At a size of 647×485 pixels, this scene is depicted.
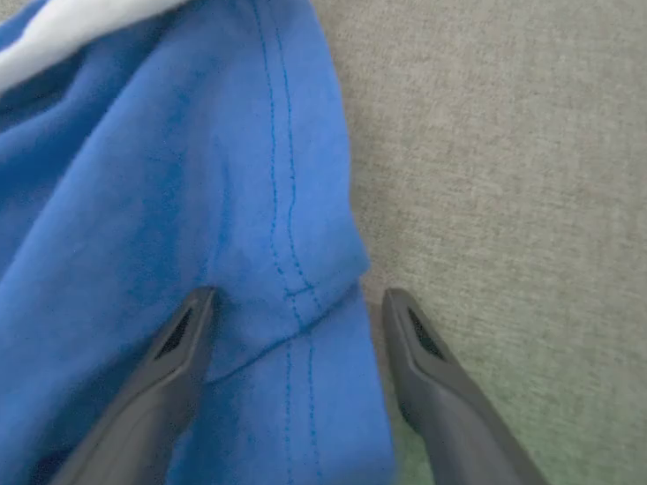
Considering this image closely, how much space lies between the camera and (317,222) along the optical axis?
10.0cm

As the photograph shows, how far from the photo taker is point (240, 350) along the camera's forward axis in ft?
0.319

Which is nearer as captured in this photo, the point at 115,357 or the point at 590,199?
the point at 115,357

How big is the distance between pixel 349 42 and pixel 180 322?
0.110 metres

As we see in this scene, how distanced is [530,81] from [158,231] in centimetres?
12.3

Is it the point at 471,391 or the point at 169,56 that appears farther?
the point at 169,56

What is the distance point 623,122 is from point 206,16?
12.8 centimetres

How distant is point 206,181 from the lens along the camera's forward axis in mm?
111

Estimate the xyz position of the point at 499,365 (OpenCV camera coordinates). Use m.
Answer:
(0.041, 0.029, 0.104)

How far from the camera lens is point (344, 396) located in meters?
0.089

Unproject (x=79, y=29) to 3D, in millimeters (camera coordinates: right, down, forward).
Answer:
(-59, -51, 101)

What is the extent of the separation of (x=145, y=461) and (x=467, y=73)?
0.458 feet

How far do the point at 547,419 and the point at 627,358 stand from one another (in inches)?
1.02

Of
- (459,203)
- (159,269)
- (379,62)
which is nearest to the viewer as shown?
(159,269)

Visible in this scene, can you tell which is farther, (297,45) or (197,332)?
(297,45)

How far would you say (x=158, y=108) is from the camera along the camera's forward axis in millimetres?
106

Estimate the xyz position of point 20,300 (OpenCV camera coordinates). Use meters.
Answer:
(-0.057, 0.011, 0.078)

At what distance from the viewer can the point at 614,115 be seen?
5.45 inches

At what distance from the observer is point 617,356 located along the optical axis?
106 millimetres

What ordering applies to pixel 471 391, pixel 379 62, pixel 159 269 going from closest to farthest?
pixel 471 391 → pixel 159 269 → pixel 379 62

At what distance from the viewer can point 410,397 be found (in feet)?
0.282

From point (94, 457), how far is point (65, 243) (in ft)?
0.142

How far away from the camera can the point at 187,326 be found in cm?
8.9
